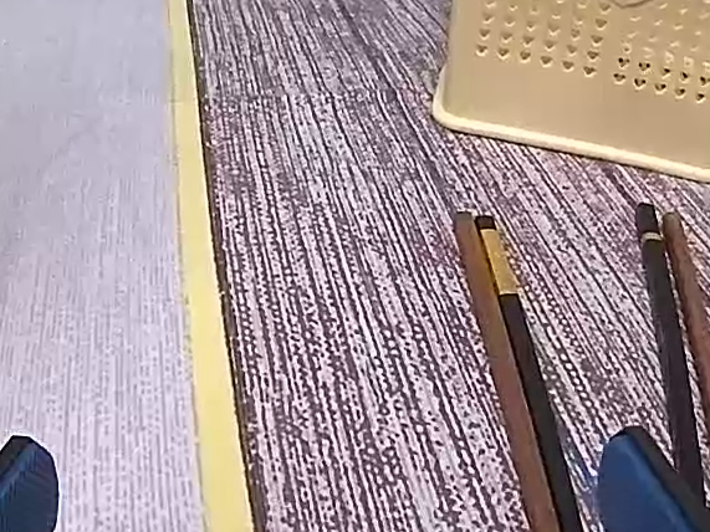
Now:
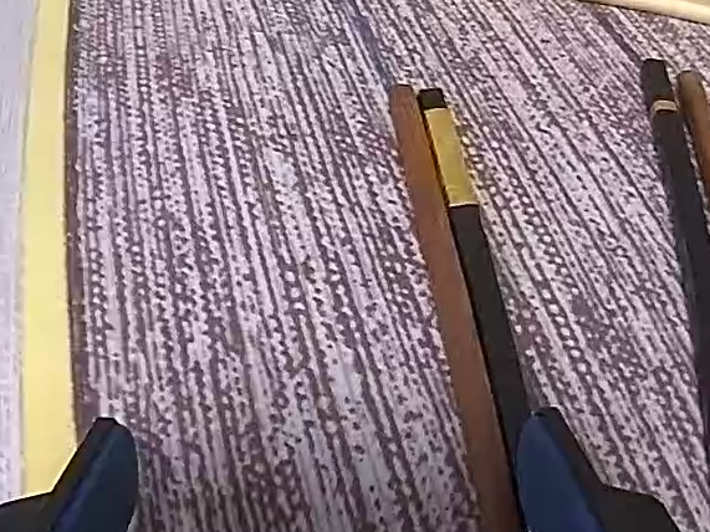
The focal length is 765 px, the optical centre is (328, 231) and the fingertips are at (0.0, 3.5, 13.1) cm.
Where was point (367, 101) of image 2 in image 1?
[437, 222]
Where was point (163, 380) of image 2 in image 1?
[300, 393]
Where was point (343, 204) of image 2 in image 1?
[422, 290]
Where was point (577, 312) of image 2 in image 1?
[585, 370]
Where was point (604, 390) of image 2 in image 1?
[603, 419]
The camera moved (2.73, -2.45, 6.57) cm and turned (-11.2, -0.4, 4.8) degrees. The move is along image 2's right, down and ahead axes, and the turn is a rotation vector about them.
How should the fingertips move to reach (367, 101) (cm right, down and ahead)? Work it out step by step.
In image 1: (437, 222)
Lens distortion: small
Corrected for the turn = (437, 222) rotated by (11.2, 0.4, -4.8) degrees = (437, 61)
Parallax in x = 437 - 367 = 70 px
Pixels from centre = 437 - 328 = 109 px
Depth = (focal length · move right - pixels from centre · move ahead) / parallax = (765 · 2.73 - 109 · 6.57) / 70 = (2088.45 - 716.13) / 70 = 1372.32 / 70 = 19.6 cm
Right of the camera = (x - centre x) · depth / focal length = (367 - 328) · 19.6 / 765 = 1.0 cm
Down from the camera = (y - centre y) · depth / focal length = (101 - 231) · 19.6 / 765 = -3.3 cm
Offset = (right, down, depth) - fingertips = (1.0, -3.3, 19.6) - (0.0, 3.5, 13.1) = (1.0, -6.8, 6.5) cm
Between the fingers? no
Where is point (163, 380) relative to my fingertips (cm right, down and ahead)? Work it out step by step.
In image 1: (300, 393)
Lens distortion: small
Corrected for the turn = (300, 393) rotated by (11.2, 0.4, -4.8) degrees = (313, 243)
Parallax in x = 313 - 163 = 150 px
Pixels from centre = 313 - 328 = -15 px
Depth = (focal length · move right - pixels from centre · move ahead) / parallax = (765 · 2.73 - (-15) · 6.57) / 150 = (2088.45 - (-98.55)) / 150 = 2187 / 150 = 14.6 cm
Right of the camera = (x - centre x) · depth / focal length = (163 - 328) · 14.6 / 765 = -3.1 cm
Down from the camera = (y - centre y) · depth / focal length = (380 - 231) · 14.6 / 765 = 2.8 cm
Offset = (right, down, depth) - fingertips = (-3.1, 2.8, 14.6) - (0.0, 3.5, 13.1) = (-3.1, -0.7, 1.5) cm
Between the fingers? no
